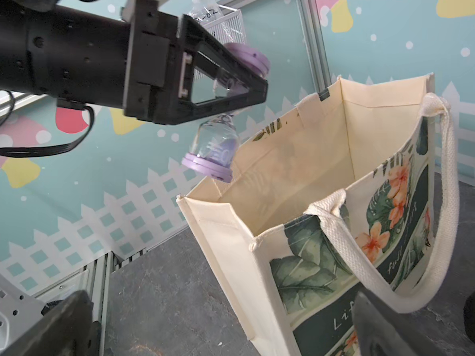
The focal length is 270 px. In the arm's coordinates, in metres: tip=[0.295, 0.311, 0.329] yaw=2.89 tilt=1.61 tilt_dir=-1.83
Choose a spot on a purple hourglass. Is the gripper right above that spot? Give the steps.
Purple hourglass: pixel (213, 153)
Going straight down, the gripper lands: below the image
Gap right in the image ≈ -0.009 m
Gap up in the image ≈ 0.130 m
Image right, in the arm's axes = (cos(yaw), sin(yaw)) = (cos(2.89), sin(2.89)) = (-0.969, 0.249)
Image up, in the arm's axes = (-sin(yaw), cos(yaw)) = (-0.249, -0.969)
Move = gap right * image right + gap up * image up = -0.009 * (-0.969, 0.249) + 0.130 * (-0.249, -0.969) = (-0.024, -0.128) m
Goal = tip + move = (0.295, 0.311) + (-0.024, -0.128) = (0.271, 0.183) m
Length of the move = sqrt((-0.024)^2 + (-0.128)^2) = 0.130 m
Lined up (within 0.02 m)? 0.130 >= 0.02, so no
